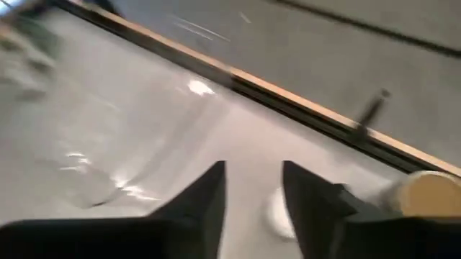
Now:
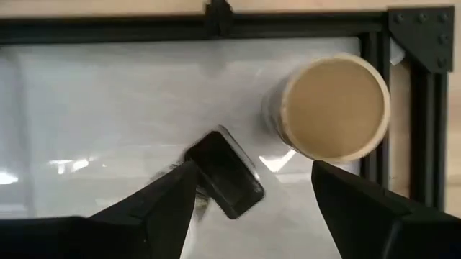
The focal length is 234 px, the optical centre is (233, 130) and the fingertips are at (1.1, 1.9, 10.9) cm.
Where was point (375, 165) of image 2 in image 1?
out of view
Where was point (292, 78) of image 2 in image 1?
[406, 183]
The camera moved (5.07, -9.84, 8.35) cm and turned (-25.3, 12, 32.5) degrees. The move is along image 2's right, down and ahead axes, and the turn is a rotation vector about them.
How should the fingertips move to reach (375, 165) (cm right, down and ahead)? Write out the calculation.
Match in image 1: out of view, so can't triangulate
Depth ~ 23.2 cm
Right of the camera ~ 14.3 cm
Down from the camera ~ 3.6 cm
Offset = (right, down, depth) - fingertips = (14.3, 3.6, 23.2) - (1.1, 1.9, 10.9) = (13.2, 1.7, 12.3) cm
If I closed now, would that point be between the fingertips? no
